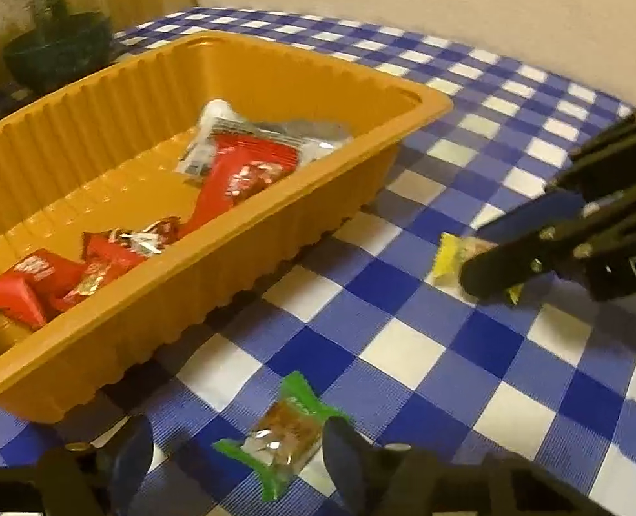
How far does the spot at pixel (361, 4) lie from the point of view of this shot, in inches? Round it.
21

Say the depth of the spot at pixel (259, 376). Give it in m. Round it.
0.19

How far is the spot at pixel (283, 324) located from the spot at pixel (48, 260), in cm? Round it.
12

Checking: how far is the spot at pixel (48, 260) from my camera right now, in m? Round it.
0.20

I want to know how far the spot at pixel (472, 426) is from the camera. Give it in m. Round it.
0.17

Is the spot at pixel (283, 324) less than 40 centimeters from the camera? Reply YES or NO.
YES

